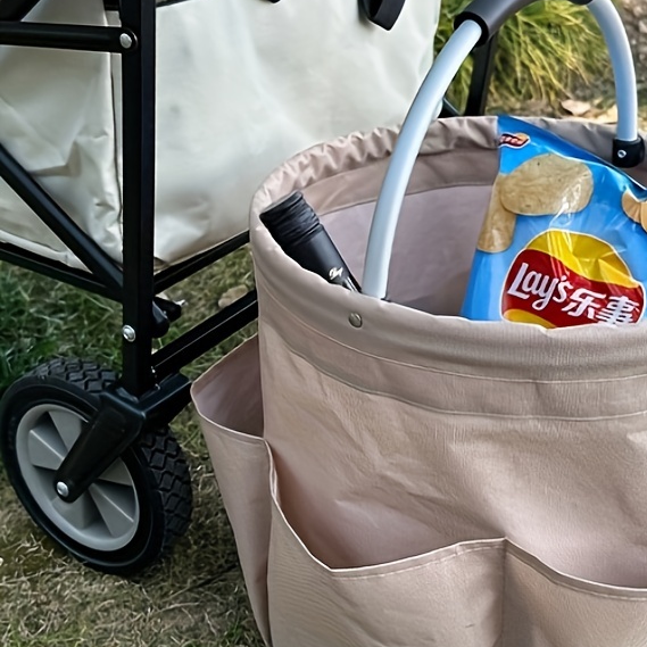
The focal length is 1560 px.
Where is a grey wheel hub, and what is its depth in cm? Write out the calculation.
Pixel: (100, 498)
Edges: (24, 414), (123, 546)
Size in the image = √((123 - 24)² + (546 - 414)²) = 165 px
Real size ≈ 12.0 cm
Distance from the camera = focal length × real size / size in the image = 1560 × 12.0 / 165 = 113.5 cm
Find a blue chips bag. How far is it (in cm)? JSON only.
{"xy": [612, 237], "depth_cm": 99.5}
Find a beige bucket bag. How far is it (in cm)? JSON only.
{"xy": [495, 483], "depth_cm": 87.5}
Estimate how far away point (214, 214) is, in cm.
104.5
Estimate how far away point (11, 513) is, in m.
1.213
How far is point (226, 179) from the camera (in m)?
1.037
